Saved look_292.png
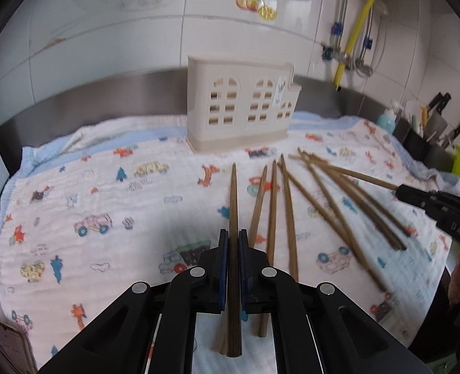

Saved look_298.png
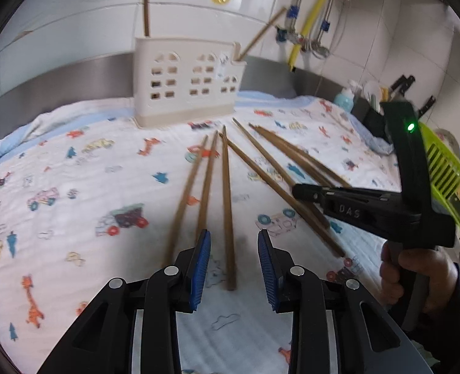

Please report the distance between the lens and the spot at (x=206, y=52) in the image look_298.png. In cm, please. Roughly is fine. 22cm
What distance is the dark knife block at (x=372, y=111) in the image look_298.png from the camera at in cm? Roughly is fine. 45cm
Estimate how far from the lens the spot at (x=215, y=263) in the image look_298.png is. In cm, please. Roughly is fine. 14cm
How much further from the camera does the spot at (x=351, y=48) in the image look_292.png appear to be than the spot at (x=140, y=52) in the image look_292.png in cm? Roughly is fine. 10cm
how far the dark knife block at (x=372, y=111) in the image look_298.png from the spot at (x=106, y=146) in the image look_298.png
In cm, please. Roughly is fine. 71cm
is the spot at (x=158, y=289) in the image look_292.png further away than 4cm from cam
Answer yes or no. yes
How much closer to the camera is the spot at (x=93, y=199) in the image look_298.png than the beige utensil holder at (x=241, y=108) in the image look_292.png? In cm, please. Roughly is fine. 10cm
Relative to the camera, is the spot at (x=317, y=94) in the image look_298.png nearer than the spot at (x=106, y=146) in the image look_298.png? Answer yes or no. no
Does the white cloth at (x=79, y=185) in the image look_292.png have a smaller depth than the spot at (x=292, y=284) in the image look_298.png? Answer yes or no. no
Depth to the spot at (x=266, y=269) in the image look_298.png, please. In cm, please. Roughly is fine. 9cm
